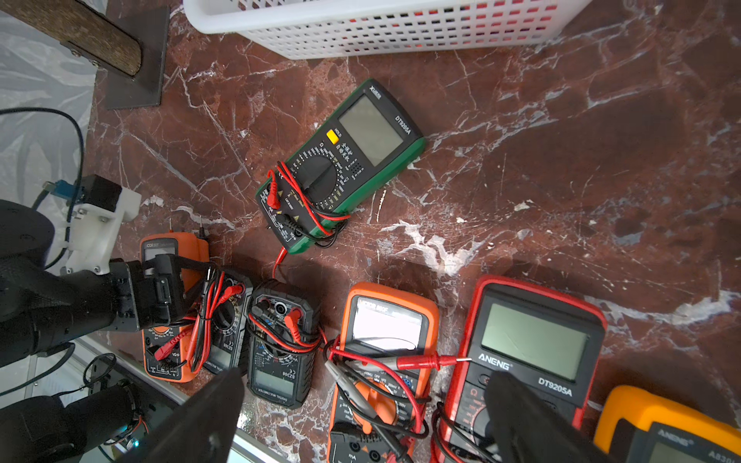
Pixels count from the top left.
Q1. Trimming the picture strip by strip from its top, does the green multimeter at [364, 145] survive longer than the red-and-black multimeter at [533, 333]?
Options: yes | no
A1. no

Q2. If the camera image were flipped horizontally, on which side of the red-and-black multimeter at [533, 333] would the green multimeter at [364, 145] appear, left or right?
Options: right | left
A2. right

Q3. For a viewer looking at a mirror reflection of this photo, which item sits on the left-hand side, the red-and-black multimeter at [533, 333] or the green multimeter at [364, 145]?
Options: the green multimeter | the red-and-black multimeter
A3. the red-and-black multimeter

